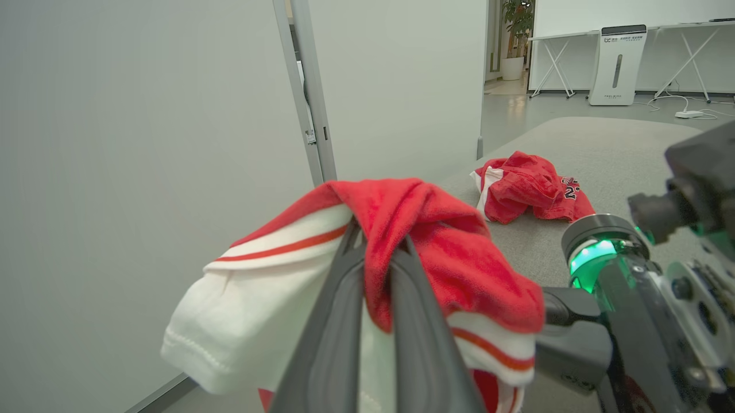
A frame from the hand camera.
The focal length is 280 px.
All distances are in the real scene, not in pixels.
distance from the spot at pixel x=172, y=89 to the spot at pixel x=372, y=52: 52.6 cm
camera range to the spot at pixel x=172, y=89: 48.5 cm
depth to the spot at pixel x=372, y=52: 79.7 cm
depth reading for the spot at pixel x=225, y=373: 10.3 cm
